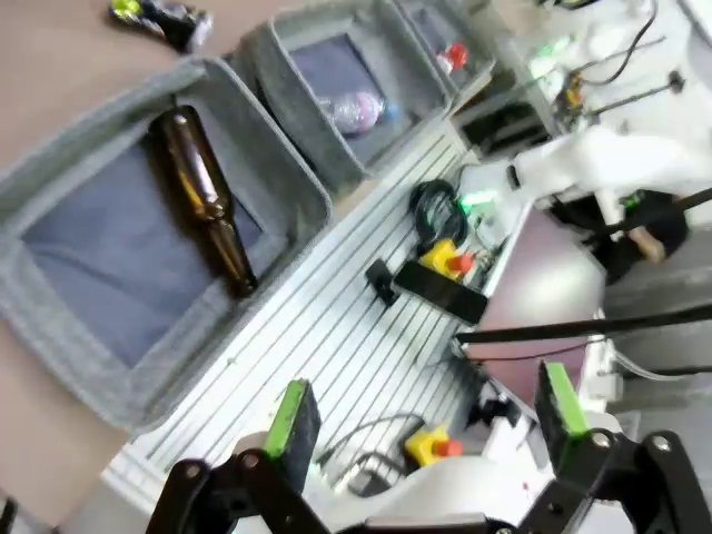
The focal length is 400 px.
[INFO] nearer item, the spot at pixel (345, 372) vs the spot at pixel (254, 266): The spot at pixel (254, 266).
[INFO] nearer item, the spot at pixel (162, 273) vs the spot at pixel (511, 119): The spot at pixel (162, 273).
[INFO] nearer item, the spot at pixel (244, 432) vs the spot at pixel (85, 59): The spot at pixel (85, 59).
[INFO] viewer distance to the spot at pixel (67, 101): 12.1 in.
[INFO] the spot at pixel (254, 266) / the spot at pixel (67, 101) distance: 10.8 in.
